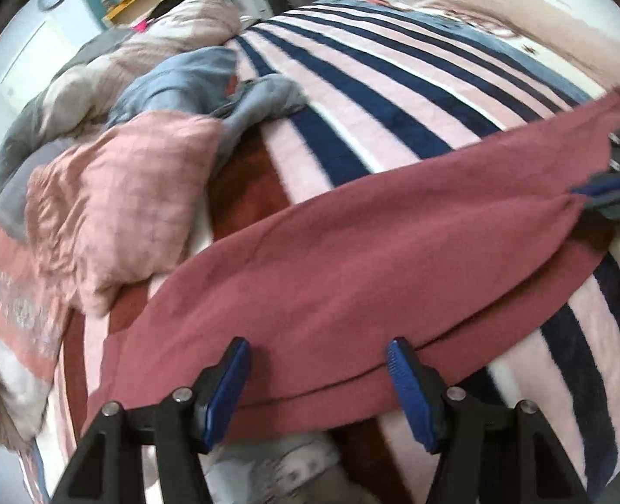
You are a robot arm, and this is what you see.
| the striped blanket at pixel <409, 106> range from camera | 229 mm |
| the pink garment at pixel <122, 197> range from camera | 172 mm |
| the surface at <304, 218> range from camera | 153 mm |
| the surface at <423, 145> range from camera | 195 mm |
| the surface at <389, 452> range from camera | 102 mm |
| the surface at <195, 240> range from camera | 220 mm |
